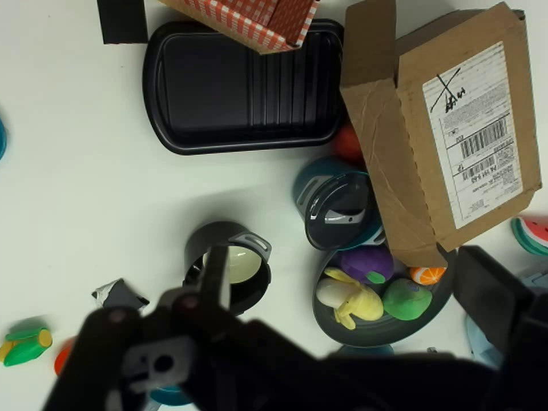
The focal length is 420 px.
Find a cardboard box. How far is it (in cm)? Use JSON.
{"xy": [417, 142], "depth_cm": 46.0}
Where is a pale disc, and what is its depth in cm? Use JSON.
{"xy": [243, 264], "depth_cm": 60.8}
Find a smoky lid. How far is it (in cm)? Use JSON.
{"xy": [340, 197], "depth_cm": 50.8}
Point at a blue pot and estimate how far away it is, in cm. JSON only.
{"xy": [318, 166], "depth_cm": 53.6}
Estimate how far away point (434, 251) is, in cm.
54.2
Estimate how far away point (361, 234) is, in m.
0.548
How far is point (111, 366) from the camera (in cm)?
9.0
